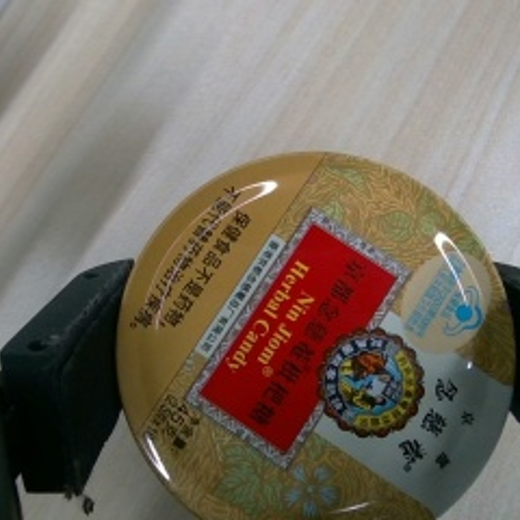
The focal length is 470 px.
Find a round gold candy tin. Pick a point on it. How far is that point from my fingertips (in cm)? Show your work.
Where the fingertips would meet: pixel (304, 291), depth ≈ 11.4 cm
Round gold candy tin: pixel (317, 326), depth ≈ 7.7 cm
Ahead = object depth − fingertip depth = 7.7 − 11.4 = -3.7 cm
Right of the fingertips ≈ -0.1 cm
Down from the fingertips ≈ 0.3 cm
Straight-line distance = √(ahead² + right² + down²) = √((-3.7)² + (-0.1)² + 0.3²) = 3.7 cm
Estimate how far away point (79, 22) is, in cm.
14.2
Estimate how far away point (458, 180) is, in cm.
13.8
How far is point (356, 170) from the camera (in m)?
0.080
